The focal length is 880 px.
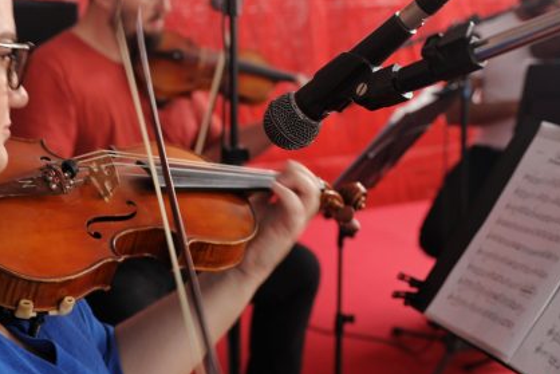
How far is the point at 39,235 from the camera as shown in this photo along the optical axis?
1.40 m

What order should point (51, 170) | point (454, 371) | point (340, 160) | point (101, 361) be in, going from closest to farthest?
point (101, 361), point (51, 170), point (454, 371), point (340, 160)

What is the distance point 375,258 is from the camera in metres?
4.21

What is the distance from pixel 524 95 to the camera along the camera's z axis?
8.83 ft

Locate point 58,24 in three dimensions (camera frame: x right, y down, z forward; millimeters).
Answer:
(-863, -630, 3329)

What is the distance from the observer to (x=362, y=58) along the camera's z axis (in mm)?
1023

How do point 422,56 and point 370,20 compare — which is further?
point 370,20

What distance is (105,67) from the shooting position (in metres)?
2.50

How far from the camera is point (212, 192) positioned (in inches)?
69.1

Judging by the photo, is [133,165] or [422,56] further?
[133,165]

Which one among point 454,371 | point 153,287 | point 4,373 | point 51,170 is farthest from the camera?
point 454,371

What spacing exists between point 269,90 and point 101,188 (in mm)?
1964

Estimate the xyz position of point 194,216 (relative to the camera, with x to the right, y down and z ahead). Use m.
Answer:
(-0.16, 0.05, 1.64)

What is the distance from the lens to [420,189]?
536 cm

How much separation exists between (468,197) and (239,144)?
112 centimetres

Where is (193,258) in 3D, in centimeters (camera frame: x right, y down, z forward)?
(-15, 12, 154)

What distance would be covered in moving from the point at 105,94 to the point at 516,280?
1.38m

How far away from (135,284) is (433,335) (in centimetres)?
145

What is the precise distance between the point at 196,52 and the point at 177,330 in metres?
1.74

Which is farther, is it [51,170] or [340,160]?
[340,160]

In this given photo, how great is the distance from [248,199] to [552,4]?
1945 millimetres

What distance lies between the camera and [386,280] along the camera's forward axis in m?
3.92

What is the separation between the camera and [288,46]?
4815mm
